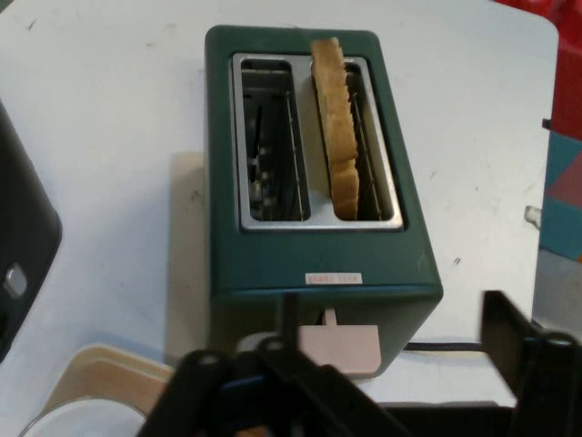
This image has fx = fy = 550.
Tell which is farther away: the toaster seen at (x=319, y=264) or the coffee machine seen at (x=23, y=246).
coffee machine
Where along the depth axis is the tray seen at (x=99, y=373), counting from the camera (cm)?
40.4
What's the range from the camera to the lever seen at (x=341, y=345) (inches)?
11.3
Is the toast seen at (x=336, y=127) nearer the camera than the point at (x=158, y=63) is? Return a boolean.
true
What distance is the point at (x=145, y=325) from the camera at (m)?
0.434
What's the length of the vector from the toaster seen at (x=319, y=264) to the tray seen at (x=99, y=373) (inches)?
8.2
